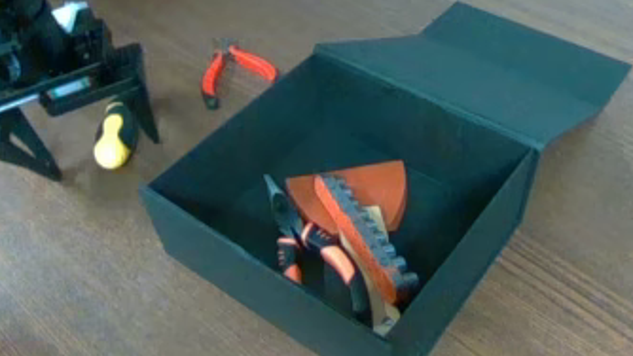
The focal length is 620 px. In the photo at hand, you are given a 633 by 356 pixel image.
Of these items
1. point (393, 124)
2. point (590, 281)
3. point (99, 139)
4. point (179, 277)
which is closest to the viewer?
point (590, 281)

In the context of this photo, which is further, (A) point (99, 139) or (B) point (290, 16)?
(B) point (290, 16)

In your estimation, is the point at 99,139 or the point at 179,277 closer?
the point at 179,277

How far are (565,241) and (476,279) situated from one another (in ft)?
0.290

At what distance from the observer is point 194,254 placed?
1.437 ft

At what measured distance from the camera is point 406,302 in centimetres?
40.6

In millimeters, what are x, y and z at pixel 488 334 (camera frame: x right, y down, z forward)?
(117, 107, 407)

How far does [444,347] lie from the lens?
1.324ft

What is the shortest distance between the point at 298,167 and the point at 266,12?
0.250 m

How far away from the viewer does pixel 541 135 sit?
1.392 ft

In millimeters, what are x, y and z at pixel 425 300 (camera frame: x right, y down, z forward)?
(61, 69, 339)

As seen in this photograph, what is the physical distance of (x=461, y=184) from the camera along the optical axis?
1.575ft

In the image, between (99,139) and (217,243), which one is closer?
(217,243)

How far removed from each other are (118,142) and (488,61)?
356mm

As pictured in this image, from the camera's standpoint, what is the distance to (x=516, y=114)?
0.461 metres

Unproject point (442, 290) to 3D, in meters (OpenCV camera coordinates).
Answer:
(0.075, 0.067, 0.356)

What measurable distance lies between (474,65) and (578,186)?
161 mm

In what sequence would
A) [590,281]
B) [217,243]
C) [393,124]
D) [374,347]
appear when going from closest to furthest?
1. [374,347]
2. [217,243]
3. [590,281]
4. [393,124]

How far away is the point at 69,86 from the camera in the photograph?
45.3 cm

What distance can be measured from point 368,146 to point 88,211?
0.771 feet

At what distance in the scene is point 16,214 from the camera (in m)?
0.516

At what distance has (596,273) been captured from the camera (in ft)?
1.418

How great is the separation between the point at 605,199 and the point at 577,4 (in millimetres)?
290
